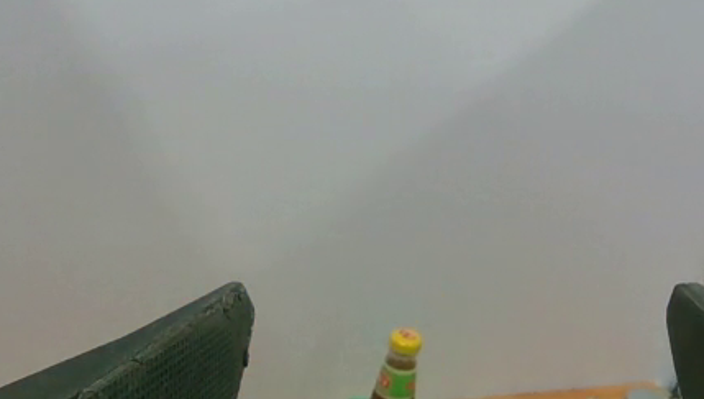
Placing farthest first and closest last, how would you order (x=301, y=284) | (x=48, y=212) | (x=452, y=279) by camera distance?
1. (x=452, y=279)
2. (x=301, y=284)
3. (x=48, y=212)

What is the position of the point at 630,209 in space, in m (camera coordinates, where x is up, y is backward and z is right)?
(-0.014, -0.946, 0.390)

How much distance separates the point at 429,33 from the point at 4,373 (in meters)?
0.556

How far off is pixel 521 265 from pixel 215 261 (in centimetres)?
39.0

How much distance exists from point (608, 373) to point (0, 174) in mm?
844

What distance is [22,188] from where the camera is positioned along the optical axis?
71.0 cm

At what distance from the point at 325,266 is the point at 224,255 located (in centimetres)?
11.6

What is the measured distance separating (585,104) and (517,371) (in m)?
0.391

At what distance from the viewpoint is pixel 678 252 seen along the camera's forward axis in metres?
1.003

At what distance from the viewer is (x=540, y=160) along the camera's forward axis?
87.1 cm

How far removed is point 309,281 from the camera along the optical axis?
835 mm

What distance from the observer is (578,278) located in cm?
96.0

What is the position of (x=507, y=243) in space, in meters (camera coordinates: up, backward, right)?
(-0.058, -0.902, 0.203)

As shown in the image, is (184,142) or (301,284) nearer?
(184,142)

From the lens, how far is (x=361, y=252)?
84.1 centimetres

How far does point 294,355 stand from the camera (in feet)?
2.837

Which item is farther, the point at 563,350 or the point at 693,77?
the point at 563,350

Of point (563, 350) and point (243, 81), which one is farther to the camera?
point (563, 350)

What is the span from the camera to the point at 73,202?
28.65 inches

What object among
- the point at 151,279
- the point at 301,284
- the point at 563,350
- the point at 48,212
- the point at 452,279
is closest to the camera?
the point at 48,212

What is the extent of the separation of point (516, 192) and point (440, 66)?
0.652ft

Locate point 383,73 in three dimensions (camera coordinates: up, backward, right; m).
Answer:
(0.136, -0.772, 0.036)

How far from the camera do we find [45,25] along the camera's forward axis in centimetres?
66.7
